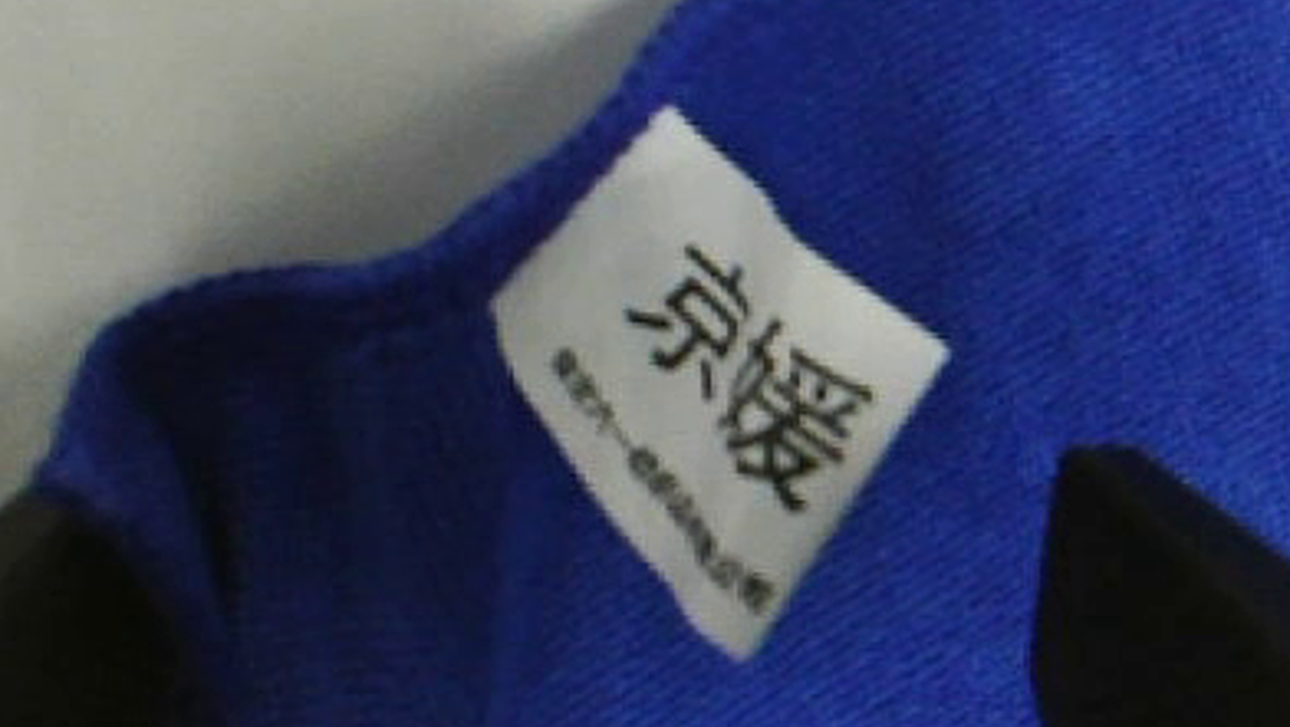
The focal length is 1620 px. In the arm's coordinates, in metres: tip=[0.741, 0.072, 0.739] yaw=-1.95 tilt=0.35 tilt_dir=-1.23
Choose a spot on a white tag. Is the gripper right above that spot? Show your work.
White tag: pixel (715, 376)
Spot straight below the gripper: (556, 532)
Error right in the image ≈ 0.012 m
Error up in the image ≈ 0.013 m
Image right, in the arm's axes = (cos(yaw), sin(yaw)) = (cos(-1.95), sin(-1.95)) = (-0.370, -0.929)
Image up, in the arm's axes = (-sin(yaw), cos(yaw)) = (0.929, -0.370)
Move = error right * image right + error up * image up = 0.012 * (-0.370, -0.929) + 0.013 * (0.929, -0.370) = (0.008, -0.016) m
Target = tip + move = (0.741, 0.072) + (0.008, -0.016) = (0.749, 0.056) m
Distance to move = sqrt(0.008^2 + (-0.016)^2) = 0.018 m
Lined up (within 0.02 m)? 0.018 < 0.02, so yes
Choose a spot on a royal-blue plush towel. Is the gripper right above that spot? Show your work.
Royal-blue plush towel: pixel (1212, 103)
Spot straight below the gripper: (556, 532)
Error right in the image ≈ 0.059 m
Error up in the image ≈ 0.034 m
Image right, in the arm's axes = (cos(yaw), sin(yaw)) = (cos(-1.95), sin(-1.95)) = (-0.370, -0.929)
Image up, in the arm's axes = (-sin(yaw), cos(yaw)) = (0.929, -0.370)
Move = error right * image right + error up * image up = 0.059 * (-0.370, -0.929) + 0.034 * (0.929, -0.370) = (0.010, -0.067) m
Target = tip + move = (0.741, 0.072) + (0.010, -0.067) = (0.751, 0.005) m
Distance to move = sqrt(0.010^2 + (-0.067)^2) = 0.068 m
Lined up (within 0.02 m)? 0.068 >= 0.02, so no
